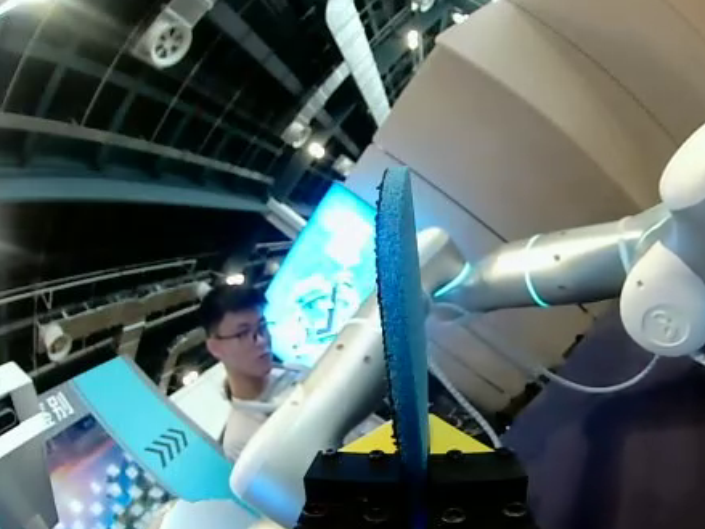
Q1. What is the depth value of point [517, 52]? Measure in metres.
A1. 1.420 metres

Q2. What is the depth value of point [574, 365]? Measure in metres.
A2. 0.734 metres

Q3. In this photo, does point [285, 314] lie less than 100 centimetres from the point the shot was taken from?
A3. no

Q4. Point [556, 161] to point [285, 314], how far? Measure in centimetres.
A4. 168.1 centimetres

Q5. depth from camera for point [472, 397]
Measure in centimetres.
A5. 204.2 centimetres

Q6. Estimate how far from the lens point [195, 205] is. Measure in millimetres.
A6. 6561 millimetres

